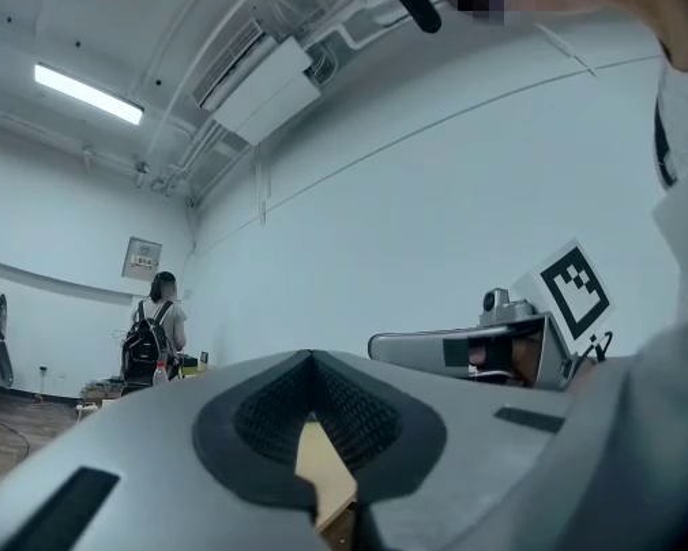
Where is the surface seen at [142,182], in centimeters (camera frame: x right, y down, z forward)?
(-282.9, -126.6, 190.3)

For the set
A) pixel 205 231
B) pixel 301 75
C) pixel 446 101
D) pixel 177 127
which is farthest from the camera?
pixel 205 231

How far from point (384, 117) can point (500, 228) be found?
1064 millimetres

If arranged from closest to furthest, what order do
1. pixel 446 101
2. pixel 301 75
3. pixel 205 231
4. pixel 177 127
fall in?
pixel 446 101 < pixel 301 75 < pixel 177 127 < pixel 205 231

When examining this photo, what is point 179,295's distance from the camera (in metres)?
2.391

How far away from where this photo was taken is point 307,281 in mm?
1356

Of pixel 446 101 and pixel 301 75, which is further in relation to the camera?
pixel 301 75

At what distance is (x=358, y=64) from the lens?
1373 millimetres

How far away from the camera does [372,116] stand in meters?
1.276

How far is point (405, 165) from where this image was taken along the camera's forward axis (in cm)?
110.6

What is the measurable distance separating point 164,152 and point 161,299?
210.5 cm

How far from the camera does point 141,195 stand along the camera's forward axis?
1954 millimetres

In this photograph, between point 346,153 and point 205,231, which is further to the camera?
point 205,231

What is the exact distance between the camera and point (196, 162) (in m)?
1.981

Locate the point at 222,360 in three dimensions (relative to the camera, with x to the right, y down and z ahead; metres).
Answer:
(-1.148, 0.865, 1.751)

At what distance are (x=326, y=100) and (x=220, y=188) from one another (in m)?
1.880

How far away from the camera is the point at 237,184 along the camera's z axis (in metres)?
2.147

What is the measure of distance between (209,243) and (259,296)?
1.409m

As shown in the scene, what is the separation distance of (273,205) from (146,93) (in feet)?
6.530

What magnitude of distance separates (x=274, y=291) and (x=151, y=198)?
2.619 meters

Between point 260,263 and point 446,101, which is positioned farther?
point 260,263

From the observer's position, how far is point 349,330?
45.34 inches

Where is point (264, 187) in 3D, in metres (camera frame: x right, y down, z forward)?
(-0.777, -0.874, 1.830)
